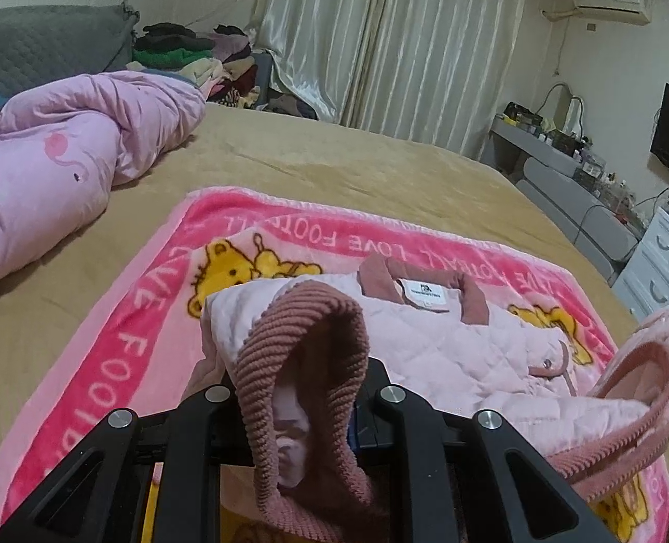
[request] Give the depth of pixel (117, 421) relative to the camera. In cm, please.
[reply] 6.0
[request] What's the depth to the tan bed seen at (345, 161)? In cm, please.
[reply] 106.1
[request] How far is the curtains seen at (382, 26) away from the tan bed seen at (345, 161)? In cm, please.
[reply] 177.6
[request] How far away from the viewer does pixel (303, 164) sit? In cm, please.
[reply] 95.4
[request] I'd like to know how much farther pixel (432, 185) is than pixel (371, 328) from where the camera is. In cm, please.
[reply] 68.8
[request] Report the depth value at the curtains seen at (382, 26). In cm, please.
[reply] 192.8
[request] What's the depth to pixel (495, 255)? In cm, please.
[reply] 71.7
